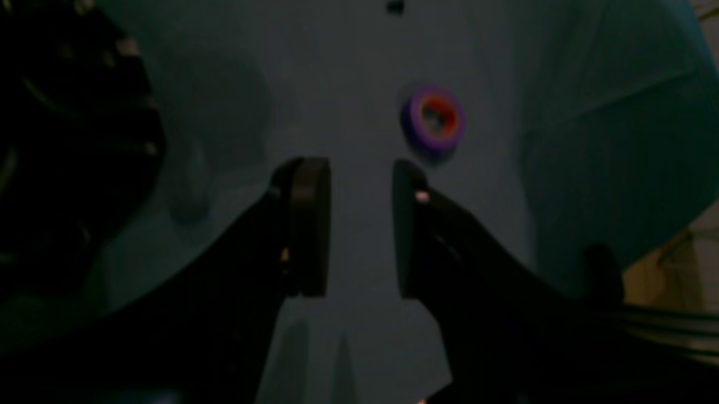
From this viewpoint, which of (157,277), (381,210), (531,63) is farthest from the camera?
(531,63)

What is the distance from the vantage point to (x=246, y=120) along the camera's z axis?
19.5cm

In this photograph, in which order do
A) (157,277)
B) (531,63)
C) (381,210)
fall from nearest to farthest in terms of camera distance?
(157,277) → (381,210) → (531,63)

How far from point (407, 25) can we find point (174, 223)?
227 mm

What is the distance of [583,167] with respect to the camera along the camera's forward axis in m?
0.336

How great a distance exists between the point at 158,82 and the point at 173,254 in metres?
0.095

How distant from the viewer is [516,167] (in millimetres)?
293

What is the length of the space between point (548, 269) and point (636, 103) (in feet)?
0.900

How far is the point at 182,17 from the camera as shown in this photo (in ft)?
0.613

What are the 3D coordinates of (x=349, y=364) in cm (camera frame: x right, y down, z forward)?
(-0.6, 10.2, 20.2)

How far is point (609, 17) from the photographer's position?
1.301ft

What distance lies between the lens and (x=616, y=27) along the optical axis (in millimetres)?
401

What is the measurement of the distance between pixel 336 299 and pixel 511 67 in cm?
27.1

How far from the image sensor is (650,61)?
0.426 m

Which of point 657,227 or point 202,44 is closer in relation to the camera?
point 202,44

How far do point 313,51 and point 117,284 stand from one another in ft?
0.594

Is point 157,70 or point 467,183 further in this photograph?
point 467,183

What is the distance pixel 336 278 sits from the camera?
20.6 cm

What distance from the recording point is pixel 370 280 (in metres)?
0.216

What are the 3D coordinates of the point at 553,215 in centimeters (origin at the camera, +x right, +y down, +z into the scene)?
(18.4, 1.3, 30.5)

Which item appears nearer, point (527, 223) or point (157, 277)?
point (157, 277)

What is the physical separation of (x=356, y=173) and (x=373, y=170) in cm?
1.4

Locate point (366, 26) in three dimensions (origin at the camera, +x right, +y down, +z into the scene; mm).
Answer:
(5, -134, 244)
